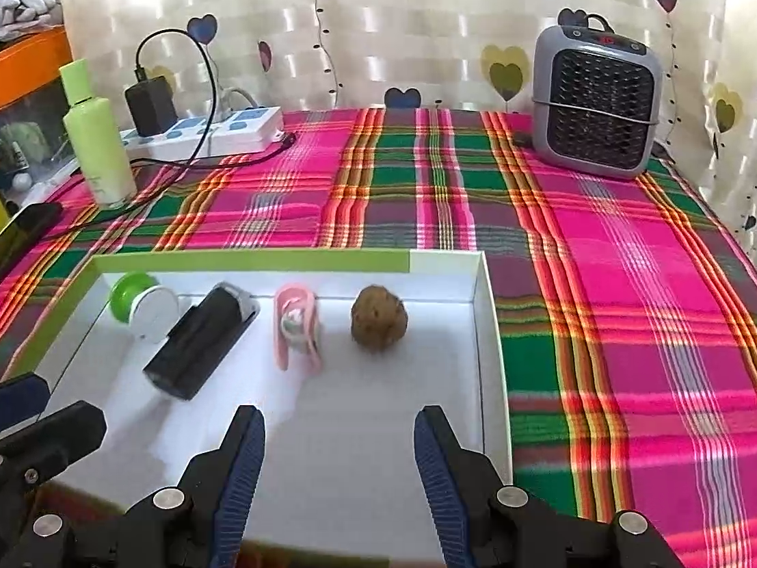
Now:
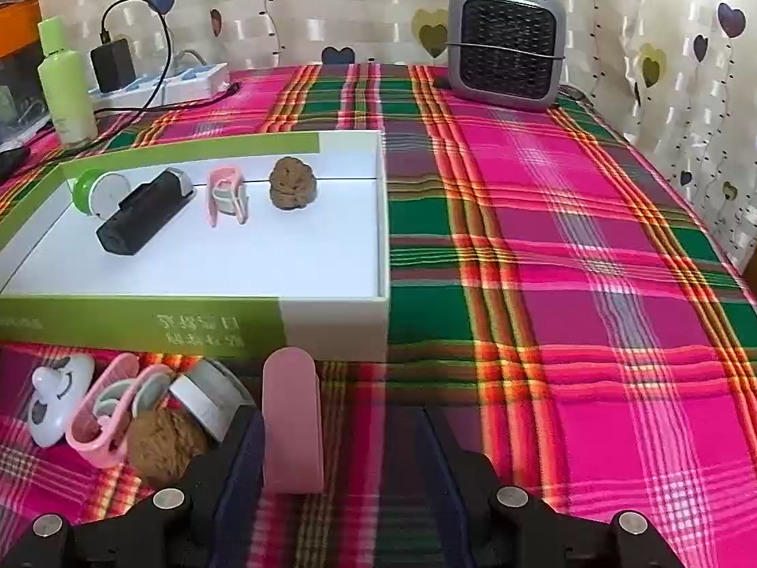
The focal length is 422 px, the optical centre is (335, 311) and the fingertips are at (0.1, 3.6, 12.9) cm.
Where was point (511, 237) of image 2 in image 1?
[619, 390]
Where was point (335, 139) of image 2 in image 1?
[428, 259]
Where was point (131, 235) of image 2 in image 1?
[185, 382]
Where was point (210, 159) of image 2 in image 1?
[275, 271]
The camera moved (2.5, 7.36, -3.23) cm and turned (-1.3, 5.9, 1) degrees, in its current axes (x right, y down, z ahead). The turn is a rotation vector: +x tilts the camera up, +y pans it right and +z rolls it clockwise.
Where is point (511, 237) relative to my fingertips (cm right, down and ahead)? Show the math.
Match in image 1: (619, 390)
Lens distortion: too large to triangulate
Depth ~ 21.7 cm
Right of the camera ~ 9.8 cm
Down from the camera ~ -4.1 cm
From the fingertips = (right, down, depth) - fingertips = (9.8, -4.1, 21.7) - (0.1, 3.6, 12.9) = (9.7, -7.7, 8.8) cm
Between the fingers? no
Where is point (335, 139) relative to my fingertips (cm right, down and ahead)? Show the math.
Match in image 1: (428, 259)
Lens distortion: too large to triangulate
Depth ~ 24.1 cm
Right of the camera ~ 0.0 cm
Down from the camera ~ -10.4 cm
From the fingertips = (right, down, depth) - fingertips = (0.0, -10.4, 24.1) - (0.1, 3.6, 12.9) = (-0.1, -14.0, 11.2) cm
Between the fingers? no
